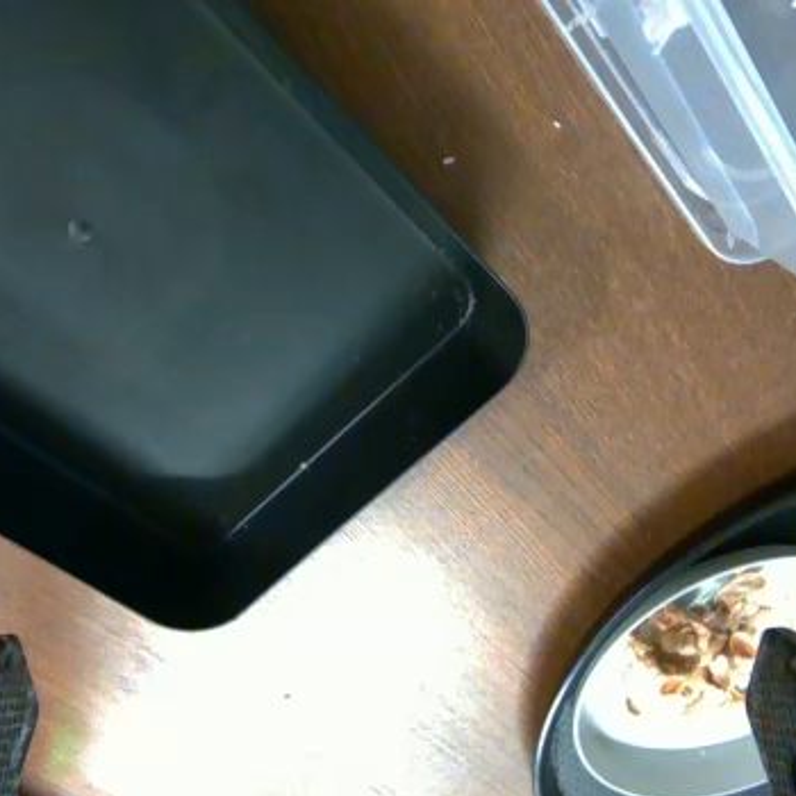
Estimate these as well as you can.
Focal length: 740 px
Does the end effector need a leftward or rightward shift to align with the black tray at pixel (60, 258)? left
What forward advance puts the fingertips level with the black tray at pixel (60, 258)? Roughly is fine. 0.19 meters
